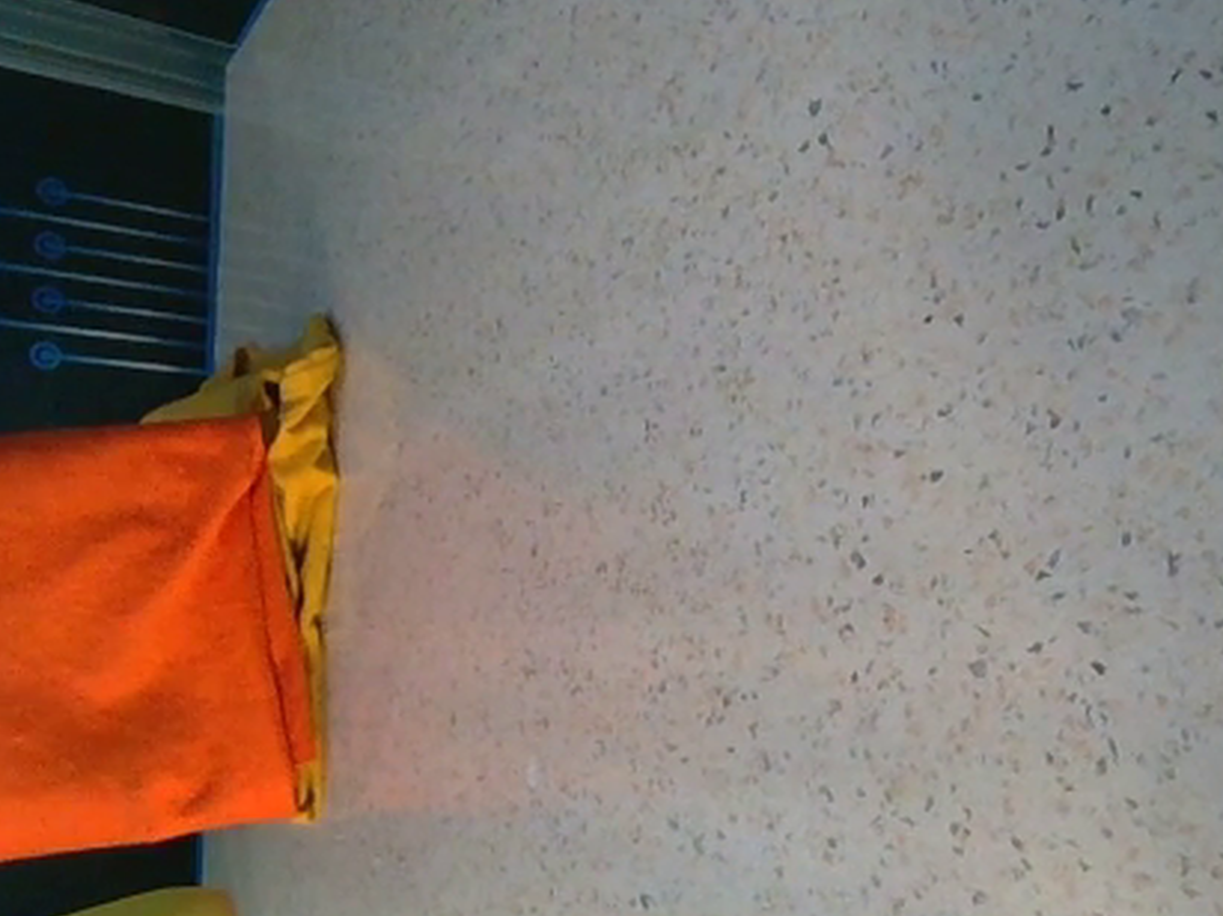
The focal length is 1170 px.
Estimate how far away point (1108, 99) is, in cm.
20.4
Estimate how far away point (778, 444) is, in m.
0.274
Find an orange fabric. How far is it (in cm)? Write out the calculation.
Location: (58, 652)
Opposite edges: (38, 436), (63, 849)
Size in pixels = √((63 − 38)² + (849 − 436)²) = 414 px
Actual size ≈ 17.9 cm
Distance = focal length × actual size ÷ size in pixels = 1170 × 17.9 ÷ 414 = 50.6 cm
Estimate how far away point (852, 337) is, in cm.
25.5
